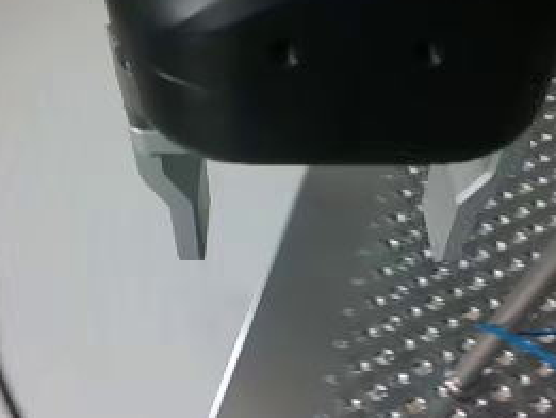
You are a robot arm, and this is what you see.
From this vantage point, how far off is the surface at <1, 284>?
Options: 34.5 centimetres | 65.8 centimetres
34.5 centimetres
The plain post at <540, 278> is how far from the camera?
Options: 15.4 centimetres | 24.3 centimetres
24.3 centimetres
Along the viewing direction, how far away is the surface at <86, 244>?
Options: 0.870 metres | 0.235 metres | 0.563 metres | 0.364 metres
0.364 metres
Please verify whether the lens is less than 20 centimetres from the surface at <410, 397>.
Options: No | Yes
No
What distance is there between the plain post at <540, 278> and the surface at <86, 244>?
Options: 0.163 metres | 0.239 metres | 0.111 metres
0.239 metres
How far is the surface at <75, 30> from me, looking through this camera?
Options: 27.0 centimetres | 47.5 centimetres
47.5 centimetres
